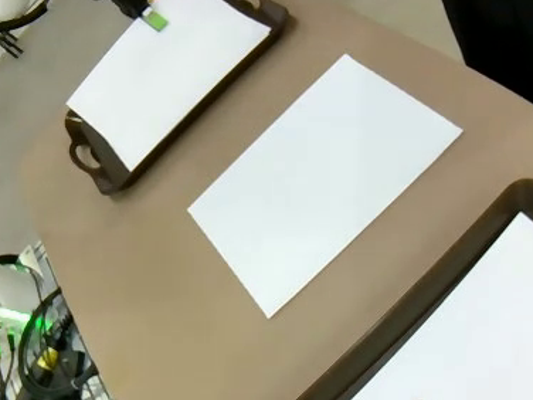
- lens-to-paper located at <355, 139> distance: 58.1 centimeters
- longest side of the paper located at <355, 139>: 29.4 centimeters
